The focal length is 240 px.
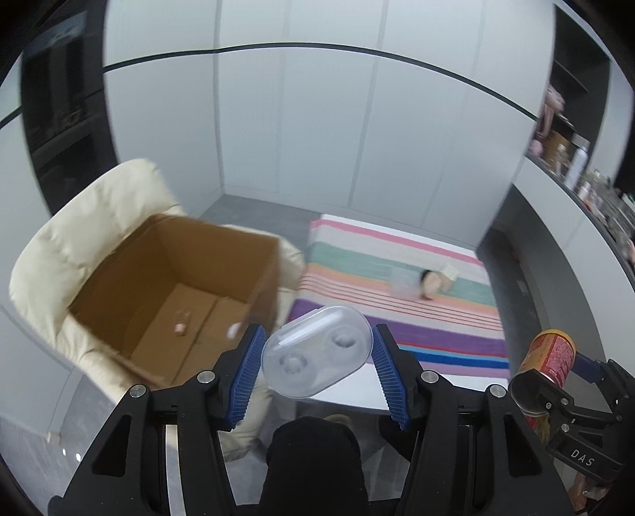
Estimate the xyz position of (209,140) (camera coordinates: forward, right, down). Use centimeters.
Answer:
(125.3, -65.6, -79.3)

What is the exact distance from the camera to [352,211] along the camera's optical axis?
1.49 metres

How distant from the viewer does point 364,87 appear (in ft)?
3.07

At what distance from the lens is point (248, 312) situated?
301 millimetres

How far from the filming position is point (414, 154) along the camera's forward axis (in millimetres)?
1117

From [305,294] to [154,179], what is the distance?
0.49 m

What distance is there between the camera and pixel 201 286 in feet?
1.79

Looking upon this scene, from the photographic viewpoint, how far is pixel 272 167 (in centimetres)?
140.2

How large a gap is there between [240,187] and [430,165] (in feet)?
4.00

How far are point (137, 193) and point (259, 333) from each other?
587 mm

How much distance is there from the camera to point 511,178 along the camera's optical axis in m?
0.98

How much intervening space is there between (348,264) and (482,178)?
1078mm

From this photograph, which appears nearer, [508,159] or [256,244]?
[256,244]

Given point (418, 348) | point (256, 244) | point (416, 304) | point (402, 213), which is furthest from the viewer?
point (402, 213)

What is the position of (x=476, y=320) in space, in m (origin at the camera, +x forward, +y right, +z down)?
(0.528, 0.419, 0.136)

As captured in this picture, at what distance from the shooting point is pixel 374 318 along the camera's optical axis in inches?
20.24

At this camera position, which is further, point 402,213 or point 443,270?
point 402,213

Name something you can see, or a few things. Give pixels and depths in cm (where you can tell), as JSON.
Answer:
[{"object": "cream chair", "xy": [79, 238]}, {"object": "clear plastic case", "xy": [316, 351]}, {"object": "dark-clothed leg", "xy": [314, 457]}, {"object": "open cardboard box", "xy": [175, 294], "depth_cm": 53.9}, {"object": "can", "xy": [550, 357]}]
